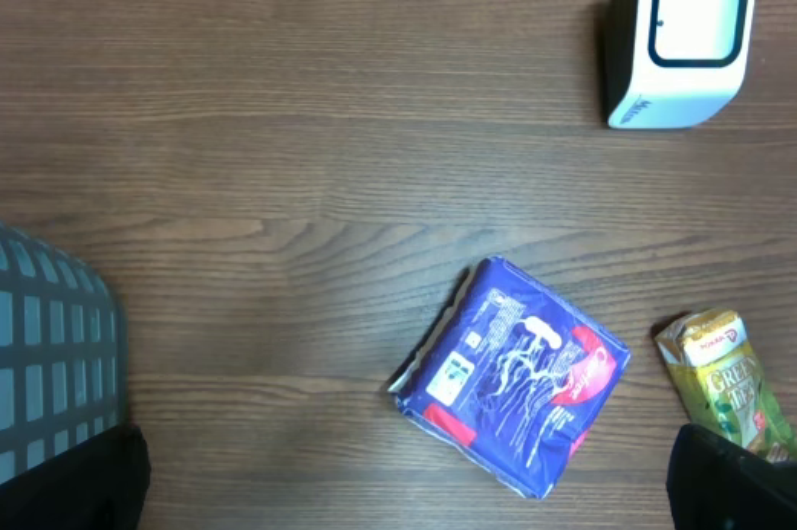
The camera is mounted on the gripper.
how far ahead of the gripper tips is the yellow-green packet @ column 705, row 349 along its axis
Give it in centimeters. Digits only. 23.7
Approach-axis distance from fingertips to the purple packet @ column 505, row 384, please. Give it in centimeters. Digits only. 20.0
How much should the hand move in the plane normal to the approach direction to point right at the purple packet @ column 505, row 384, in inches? 2.8 to the right / 5.6 down
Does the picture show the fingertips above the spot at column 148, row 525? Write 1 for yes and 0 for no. 1
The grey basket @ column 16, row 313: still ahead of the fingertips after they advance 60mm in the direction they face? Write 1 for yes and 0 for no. 1
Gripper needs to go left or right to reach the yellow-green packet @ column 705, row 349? right
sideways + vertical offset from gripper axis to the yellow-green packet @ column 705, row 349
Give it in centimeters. 22.8 to the right / 13.8 down
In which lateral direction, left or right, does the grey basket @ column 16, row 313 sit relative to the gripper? left
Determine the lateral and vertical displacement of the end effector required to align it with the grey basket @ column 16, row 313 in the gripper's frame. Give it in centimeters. 18.0 to the left / 4.5 down
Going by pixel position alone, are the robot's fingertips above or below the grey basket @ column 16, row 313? below
